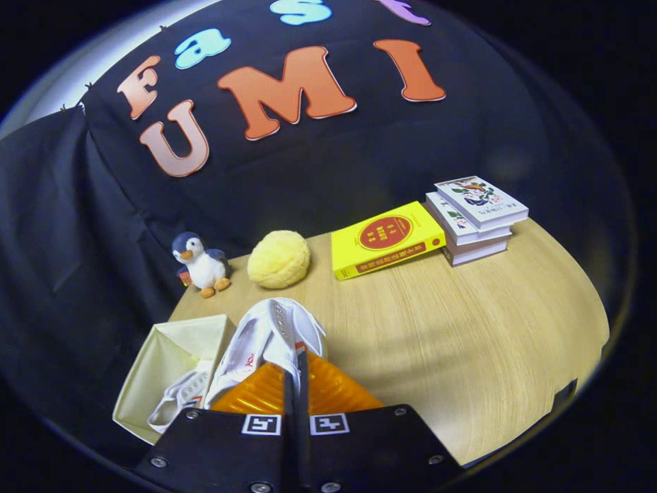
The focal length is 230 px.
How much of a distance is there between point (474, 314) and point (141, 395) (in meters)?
0.592

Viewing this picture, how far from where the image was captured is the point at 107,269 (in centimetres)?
64.9

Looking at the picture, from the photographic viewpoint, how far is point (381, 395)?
27.5cm

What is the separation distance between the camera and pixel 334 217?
786 mm

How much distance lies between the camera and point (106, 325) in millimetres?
548

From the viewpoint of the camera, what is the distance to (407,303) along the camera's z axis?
16.65 inches

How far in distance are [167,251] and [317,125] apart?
897 mm

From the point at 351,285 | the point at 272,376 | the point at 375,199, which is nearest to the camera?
the point at 272,376

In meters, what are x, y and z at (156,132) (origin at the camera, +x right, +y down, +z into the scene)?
(-0.614, -0.511, 0.588)

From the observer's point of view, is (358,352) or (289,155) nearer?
(358,352)

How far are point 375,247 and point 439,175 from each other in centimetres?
39.0

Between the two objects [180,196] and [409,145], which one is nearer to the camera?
[409,145]

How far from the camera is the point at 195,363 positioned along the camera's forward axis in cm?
36.1

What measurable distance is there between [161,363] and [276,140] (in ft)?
2.369

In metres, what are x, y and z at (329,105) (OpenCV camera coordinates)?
(0.022, -0.466, 0.556)

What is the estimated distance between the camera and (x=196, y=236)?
1.975 ft

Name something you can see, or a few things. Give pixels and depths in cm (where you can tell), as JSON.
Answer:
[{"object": "white shoe", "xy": [268, 341]}, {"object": "open cream storage box", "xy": [161, 356], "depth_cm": 29.1}, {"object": "yellow fuzzy ball", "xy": [278, 259], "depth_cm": 51.9}, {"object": "wooden table", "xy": [472, 349], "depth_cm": 28.9}, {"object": "penguin plush", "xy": [204, 264], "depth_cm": 60.8}, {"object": "yellow book", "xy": [385, 240], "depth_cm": 52.7}]

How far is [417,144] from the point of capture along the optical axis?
0.609m
